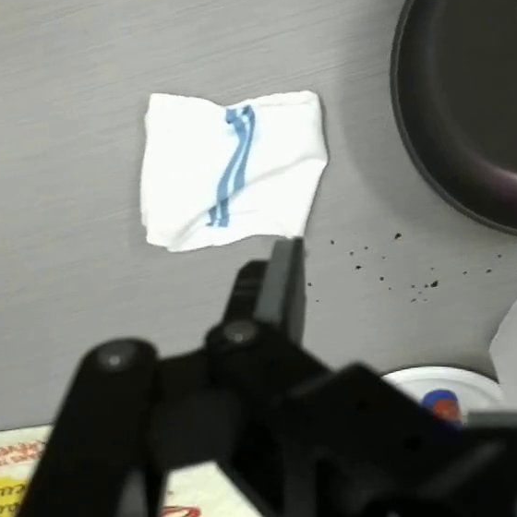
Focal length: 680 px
The towel at (234,162): how wide?
Answer:
16.6 cm
